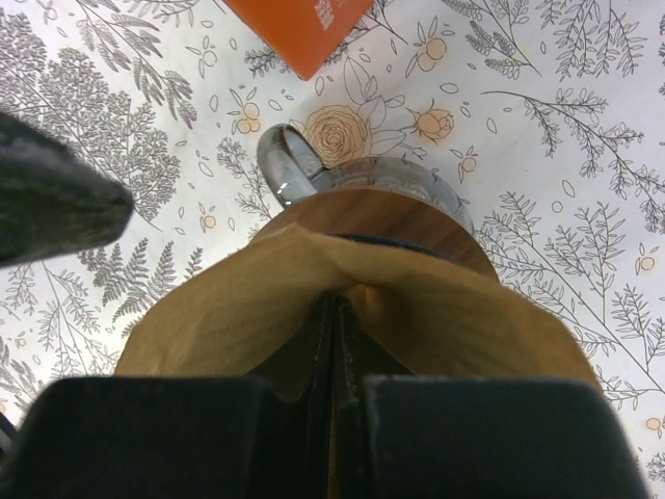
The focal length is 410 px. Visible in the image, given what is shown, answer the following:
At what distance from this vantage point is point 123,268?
27.1 cm

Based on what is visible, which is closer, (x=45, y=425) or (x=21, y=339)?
(x=45, y=425)

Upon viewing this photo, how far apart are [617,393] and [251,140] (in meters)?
0.27

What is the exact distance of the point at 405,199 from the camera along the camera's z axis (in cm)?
13.1

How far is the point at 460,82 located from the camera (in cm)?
21.8

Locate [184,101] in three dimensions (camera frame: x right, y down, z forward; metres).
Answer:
(-0.089, -0.090, 0.237)

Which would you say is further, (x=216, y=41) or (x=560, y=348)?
(x=216, y=41)

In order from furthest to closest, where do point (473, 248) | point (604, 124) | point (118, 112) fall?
point (118, 112) > point (604, 124) > point (473, 248)

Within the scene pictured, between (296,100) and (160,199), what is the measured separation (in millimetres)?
106

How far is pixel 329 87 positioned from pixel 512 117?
0.332ft

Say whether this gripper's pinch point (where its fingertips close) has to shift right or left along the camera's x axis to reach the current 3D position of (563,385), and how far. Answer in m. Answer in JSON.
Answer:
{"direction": "right", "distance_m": 0.020}

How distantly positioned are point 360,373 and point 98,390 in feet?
0.17

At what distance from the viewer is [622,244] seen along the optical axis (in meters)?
0.23

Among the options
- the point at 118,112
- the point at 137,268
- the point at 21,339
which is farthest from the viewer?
the point at 21,339

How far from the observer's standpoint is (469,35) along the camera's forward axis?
0.21 metres

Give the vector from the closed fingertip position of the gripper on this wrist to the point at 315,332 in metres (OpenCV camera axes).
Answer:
(-0.004, 0.001, -0.045)

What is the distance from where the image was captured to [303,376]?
2.99 inches

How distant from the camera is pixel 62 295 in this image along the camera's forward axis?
28.2 cm

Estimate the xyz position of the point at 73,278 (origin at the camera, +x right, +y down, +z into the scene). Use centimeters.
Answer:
(-18.1, 1.7, 27.7)

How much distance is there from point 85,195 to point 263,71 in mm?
210

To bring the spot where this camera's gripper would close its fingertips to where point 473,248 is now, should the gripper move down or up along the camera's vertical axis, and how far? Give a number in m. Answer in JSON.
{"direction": "up", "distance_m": 0.021}

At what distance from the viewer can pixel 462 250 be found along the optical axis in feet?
0.43

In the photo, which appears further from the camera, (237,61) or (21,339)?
(21,339)

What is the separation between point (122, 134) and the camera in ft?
0.81

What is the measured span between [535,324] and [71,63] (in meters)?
0.28

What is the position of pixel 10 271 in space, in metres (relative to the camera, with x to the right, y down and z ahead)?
(-0.228, 0.013, 0.282)

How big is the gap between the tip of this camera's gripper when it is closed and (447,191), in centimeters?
11.6
